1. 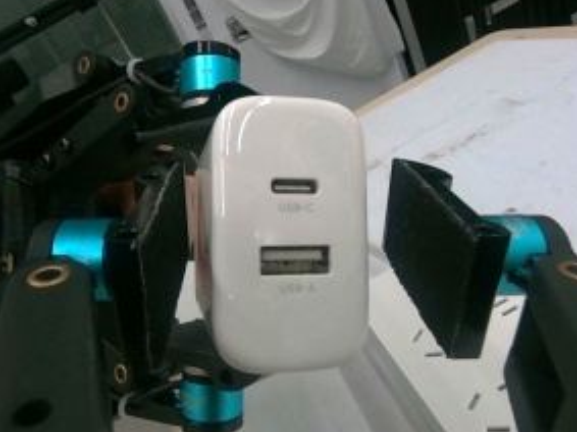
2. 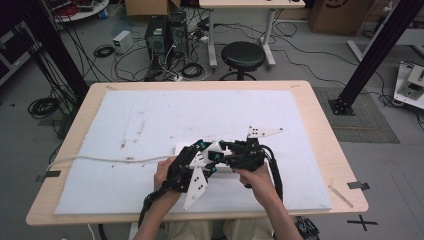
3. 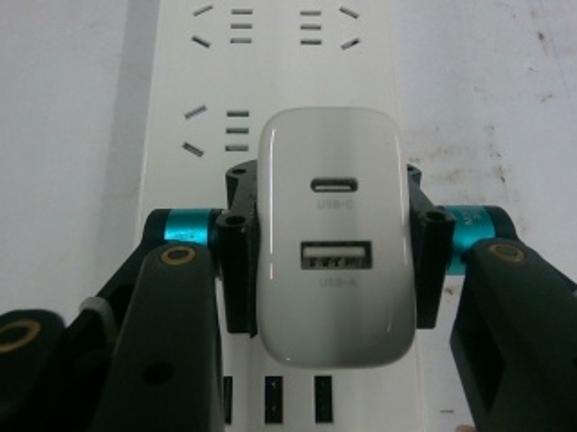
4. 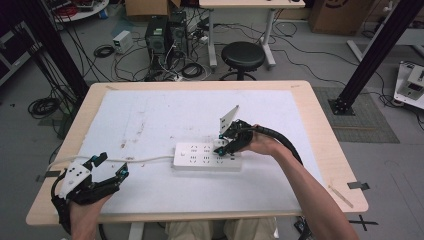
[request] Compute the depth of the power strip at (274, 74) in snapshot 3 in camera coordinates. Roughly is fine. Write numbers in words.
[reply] Fourteen centimetres.
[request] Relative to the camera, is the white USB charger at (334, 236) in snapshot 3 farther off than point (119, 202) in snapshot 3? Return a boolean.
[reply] False
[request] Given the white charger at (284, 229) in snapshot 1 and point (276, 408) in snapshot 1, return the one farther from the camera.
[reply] Point (276, 408) in snapshot 1.
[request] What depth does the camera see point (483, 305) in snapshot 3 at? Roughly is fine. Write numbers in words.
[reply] Seven centimetres.
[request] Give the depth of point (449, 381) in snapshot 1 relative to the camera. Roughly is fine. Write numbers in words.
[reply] Nineteen centimetres.
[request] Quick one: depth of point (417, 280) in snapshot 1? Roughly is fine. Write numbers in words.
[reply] Ten centimetres.
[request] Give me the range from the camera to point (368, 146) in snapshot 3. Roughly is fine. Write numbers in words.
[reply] Nine centimetres.
